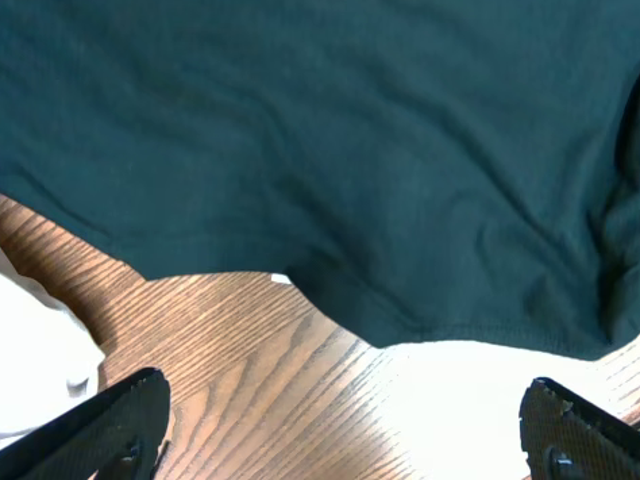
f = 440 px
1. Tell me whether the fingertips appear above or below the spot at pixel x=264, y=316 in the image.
Below
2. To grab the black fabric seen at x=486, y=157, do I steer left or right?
Right
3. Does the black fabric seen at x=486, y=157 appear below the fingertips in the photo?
No
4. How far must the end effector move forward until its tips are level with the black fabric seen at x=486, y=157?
188 millimetres
